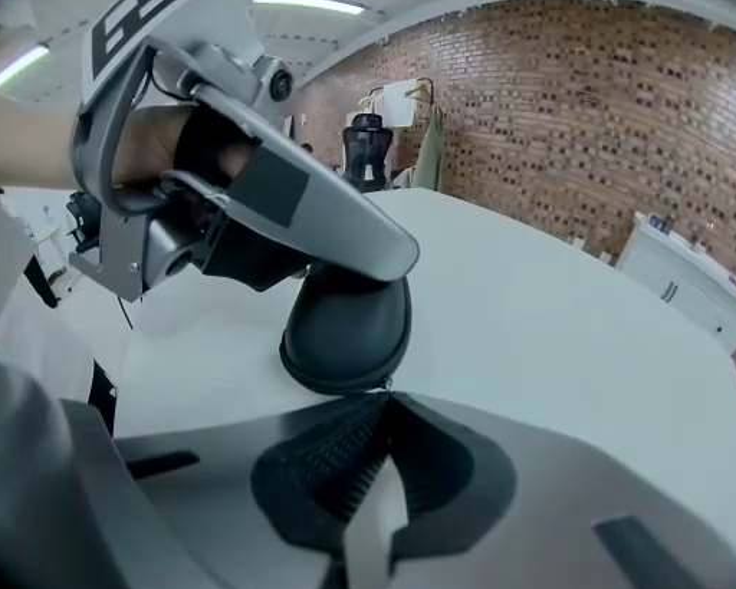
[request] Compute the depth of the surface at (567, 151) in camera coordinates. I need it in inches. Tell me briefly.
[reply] Looking through the camera, the surface at (567, 151) is about 42.0 in away.
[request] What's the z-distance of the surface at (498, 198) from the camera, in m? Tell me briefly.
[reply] In camera coordinates, the surface at (498, 198) has a depth of 1.748 m.
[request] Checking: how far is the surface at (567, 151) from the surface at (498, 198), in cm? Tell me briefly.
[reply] As the crow flies, the surface at (567, 151) to the surface at (498, 198) is 75.1 cm.
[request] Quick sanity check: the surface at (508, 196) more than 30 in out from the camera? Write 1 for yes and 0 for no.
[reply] 1
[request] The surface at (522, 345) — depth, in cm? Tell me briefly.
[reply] The distance between the lens and the surface at (522, 345) is 15.2 cm.
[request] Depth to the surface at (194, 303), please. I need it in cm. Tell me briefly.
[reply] The surface at (194, 303) sits 19.4 cm from the camera.
